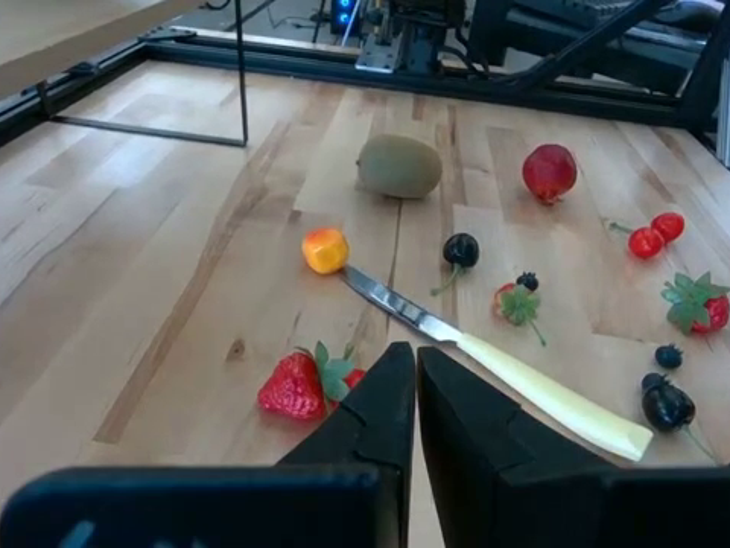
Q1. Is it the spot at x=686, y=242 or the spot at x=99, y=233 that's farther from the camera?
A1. The farther one is the spot at x=686, y=242.

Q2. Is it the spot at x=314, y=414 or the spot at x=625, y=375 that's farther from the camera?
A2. The farther one is the spot at x=625, y=375.

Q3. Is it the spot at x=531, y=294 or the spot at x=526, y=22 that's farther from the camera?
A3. The farther one is the spot at x=526, y=22.

